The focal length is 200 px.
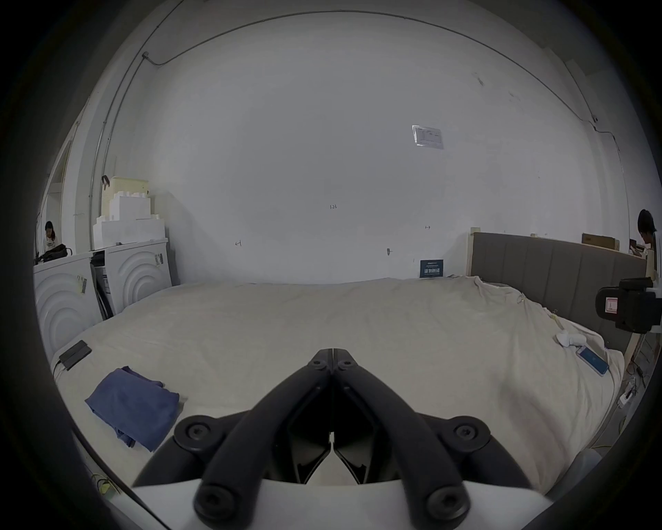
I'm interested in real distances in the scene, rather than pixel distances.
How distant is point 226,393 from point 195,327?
1.201ft

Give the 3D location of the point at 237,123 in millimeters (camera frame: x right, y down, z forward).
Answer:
(-672, -1013, 1047)

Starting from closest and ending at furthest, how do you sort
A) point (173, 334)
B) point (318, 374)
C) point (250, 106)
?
1. point (318, 374)
2. point (173, 334)
3. point (250, 106)

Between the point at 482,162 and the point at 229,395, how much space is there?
184.9 centimetres

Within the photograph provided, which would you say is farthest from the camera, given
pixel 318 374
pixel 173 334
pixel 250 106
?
pixel 250 106

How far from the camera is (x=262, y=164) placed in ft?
3.643

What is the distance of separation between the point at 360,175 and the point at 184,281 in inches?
60.08

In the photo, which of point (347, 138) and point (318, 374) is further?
point (347, 138)

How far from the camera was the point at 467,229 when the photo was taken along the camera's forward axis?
3.745 ft

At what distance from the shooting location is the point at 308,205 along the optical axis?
1156mm

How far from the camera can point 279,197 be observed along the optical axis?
115.1 centimetres

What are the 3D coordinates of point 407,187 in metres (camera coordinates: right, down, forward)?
(0.478, -0.494, 1.114)

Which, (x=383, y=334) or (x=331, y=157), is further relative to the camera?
(x=331, y=157)

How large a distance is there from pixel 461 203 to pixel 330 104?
3.644 ft

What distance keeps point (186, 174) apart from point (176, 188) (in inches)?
5.59

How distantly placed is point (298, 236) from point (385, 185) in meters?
0.631

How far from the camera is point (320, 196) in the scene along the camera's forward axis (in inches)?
45.05

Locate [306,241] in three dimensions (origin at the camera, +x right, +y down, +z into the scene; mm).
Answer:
(-158, -152, 1196)

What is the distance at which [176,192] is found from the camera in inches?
45.23

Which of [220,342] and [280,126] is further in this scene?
[280,126]

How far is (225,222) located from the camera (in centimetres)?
118.8

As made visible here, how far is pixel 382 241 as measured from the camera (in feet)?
3.878

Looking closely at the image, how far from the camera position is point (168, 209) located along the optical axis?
1.175 metres
